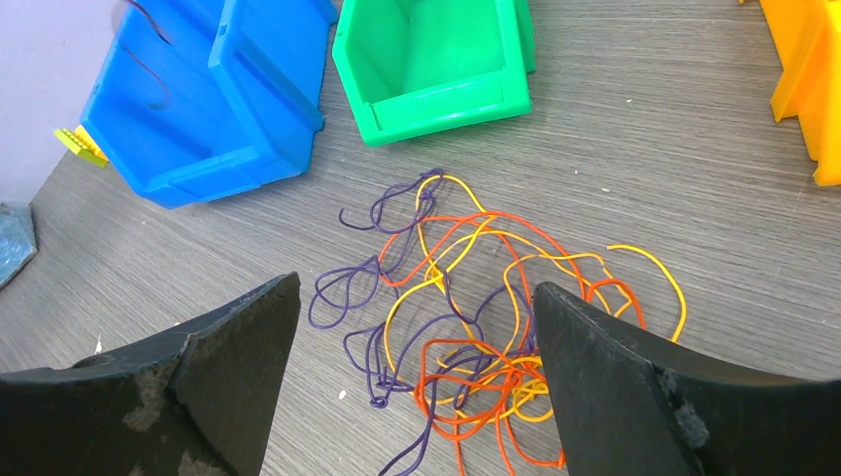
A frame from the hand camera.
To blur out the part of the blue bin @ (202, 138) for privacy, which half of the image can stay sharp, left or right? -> Right
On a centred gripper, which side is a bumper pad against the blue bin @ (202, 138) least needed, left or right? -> Right
